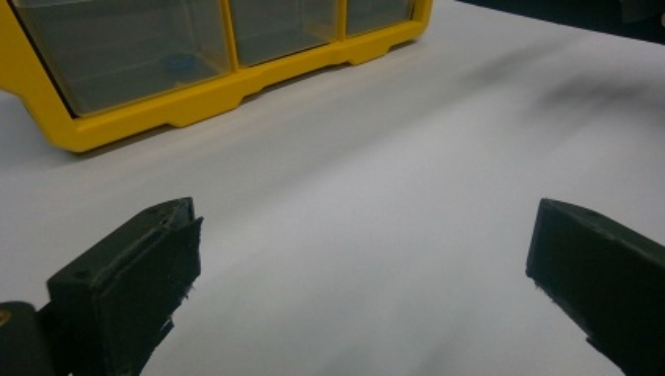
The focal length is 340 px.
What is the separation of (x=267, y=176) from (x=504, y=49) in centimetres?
35.0

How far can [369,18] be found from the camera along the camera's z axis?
360mm

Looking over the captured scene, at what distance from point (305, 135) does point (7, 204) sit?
0.190 metres

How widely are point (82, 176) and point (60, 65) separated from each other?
0.069 m

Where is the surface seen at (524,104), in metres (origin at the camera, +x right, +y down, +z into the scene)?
(0.176, -0.077, 0.311)

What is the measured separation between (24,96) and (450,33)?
1.457ft

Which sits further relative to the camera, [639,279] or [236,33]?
[236,33]

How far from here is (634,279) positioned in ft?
0.212

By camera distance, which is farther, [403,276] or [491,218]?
[491,218]

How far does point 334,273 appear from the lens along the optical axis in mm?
173

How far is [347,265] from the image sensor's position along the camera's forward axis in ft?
0.579

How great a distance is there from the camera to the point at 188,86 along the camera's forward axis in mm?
262

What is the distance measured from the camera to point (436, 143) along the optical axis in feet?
0.851

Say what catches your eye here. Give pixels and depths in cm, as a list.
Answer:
- drawer (129,54): 22.6 cm

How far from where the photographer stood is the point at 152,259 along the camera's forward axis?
0.223ft

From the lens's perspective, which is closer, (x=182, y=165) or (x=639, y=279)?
(x=639, y=279)

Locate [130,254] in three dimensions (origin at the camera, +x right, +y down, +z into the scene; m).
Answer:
(-0.038, 0.013, 0.064)

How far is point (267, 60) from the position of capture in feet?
0.991
